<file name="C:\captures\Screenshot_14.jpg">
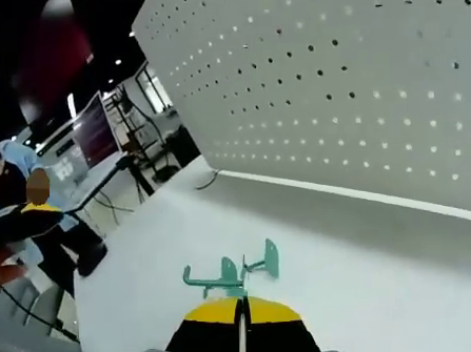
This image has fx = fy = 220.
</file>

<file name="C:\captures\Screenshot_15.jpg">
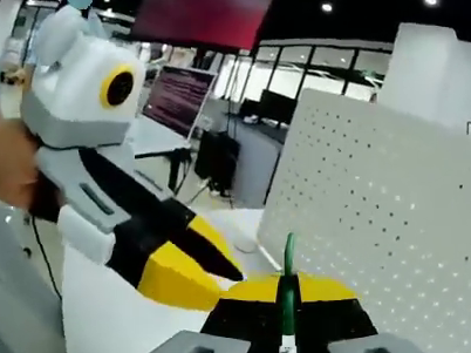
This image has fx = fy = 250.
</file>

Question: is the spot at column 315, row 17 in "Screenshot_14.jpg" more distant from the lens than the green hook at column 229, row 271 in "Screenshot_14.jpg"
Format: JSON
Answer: {"estimate": false}

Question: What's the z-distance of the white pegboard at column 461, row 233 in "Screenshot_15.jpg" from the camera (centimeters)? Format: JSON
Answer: {"estimate_cm": 20.1}

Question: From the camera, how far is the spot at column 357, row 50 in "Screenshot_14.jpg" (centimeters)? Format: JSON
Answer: {"estimate_cm": 14.4}

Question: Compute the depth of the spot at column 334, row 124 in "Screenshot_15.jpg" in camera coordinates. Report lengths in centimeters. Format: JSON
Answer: {"estimate_cm": 39.1}

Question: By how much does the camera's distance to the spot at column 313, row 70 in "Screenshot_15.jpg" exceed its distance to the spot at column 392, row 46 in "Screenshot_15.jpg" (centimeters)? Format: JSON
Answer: {"estimate_cm": 135.1}

